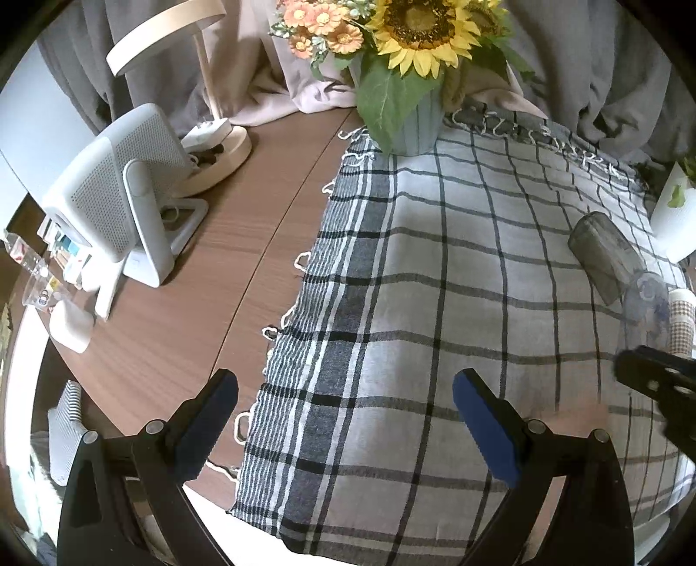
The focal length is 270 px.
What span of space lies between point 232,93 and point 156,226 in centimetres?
38.7

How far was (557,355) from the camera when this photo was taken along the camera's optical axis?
0.181 meters

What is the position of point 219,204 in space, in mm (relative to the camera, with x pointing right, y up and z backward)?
(-175, 127, -329)

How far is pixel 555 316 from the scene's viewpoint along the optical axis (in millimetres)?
197

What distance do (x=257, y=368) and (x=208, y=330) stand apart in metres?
0.070

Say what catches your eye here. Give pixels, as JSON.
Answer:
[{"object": "cup", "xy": [603, 254]}]

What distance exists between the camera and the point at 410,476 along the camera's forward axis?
6.23 inches

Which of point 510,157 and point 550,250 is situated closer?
point 550,250

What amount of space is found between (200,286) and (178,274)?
0.046 metres

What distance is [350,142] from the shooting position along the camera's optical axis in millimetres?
358

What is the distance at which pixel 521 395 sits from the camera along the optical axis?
17.3 centimetres

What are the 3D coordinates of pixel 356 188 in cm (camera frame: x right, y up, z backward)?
(1.2, 12.7, -29.9)

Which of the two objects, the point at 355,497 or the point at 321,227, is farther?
the point at 321,227

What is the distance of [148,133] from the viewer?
0.178 m

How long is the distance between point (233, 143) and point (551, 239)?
0.473m

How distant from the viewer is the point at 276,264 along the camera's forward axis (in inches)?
10.41

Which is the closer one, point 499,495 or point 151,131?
point 499,495

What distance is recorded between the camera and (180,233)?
0.958ft
